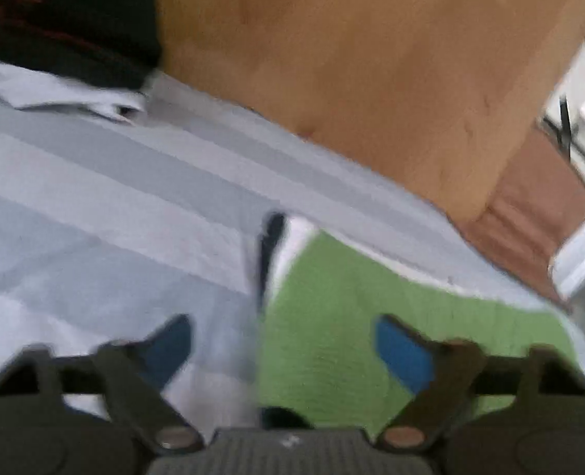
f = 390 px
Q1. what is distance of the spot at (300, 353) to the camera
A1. About 17.5 cm from the camera.

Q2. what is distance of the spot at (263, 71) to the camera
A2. About 48.1 cm from the camera.

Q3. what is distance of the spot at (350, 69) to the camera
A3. About 48.9 cm from the camera.

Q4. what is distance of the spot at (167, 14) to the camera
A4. About 41.8 cm from the camera.

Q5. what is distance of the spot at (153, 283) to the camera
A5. About 20.0 cm from the camera.

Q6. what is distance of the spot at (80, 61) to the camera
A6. About 25.6 cm from the camera.

